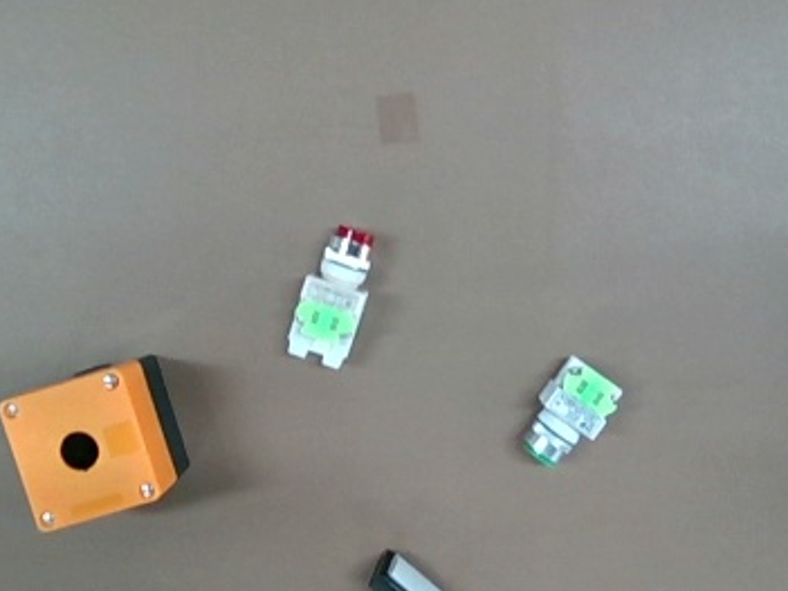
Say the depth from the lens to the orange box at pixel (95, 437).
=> Approx. 47.4 cm.
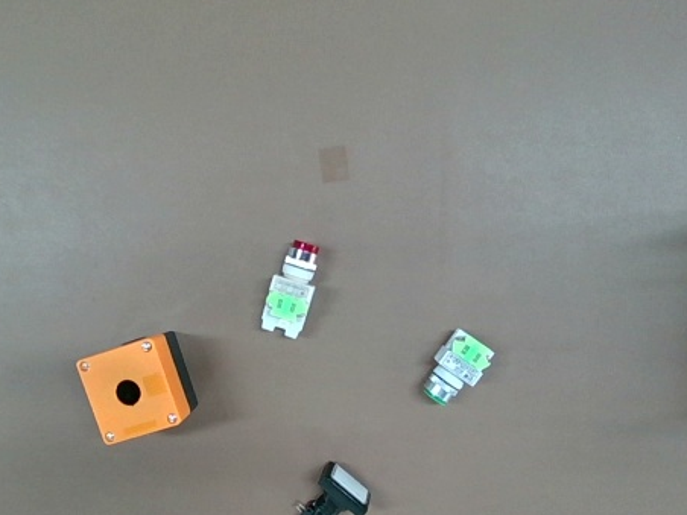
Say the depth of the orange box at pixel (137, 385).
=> Approx. 49.7 cm.
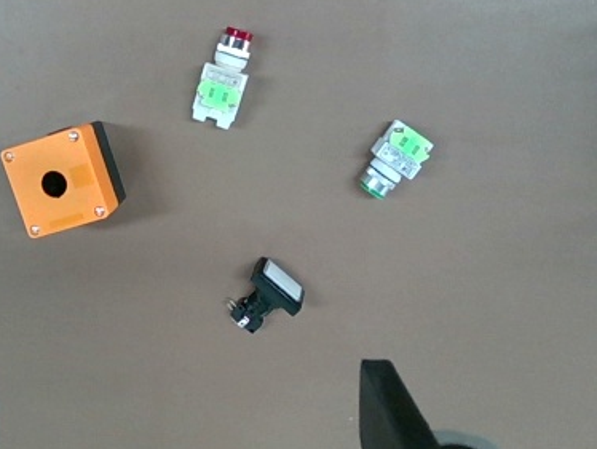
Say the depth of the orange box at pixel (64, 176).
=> Approx. 49.5 cm.
